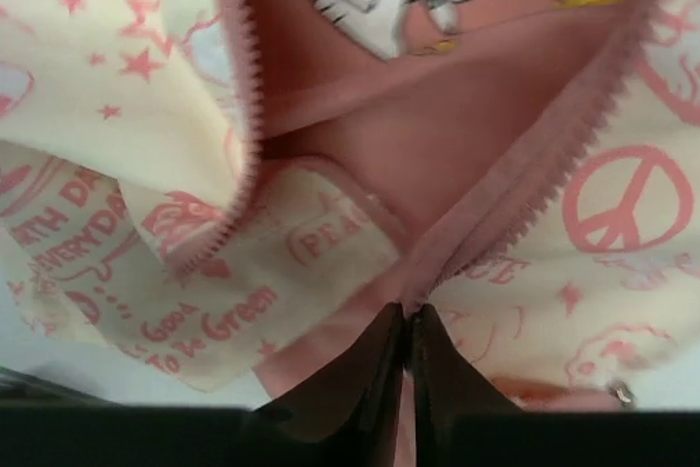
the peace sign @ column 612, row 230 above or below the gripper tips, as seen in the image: above
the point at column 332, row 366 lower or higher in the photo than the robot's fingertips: lower
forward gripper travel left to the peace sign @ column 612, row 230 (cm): 8.1
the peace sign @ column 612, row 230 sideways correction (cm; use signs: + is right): 8.6
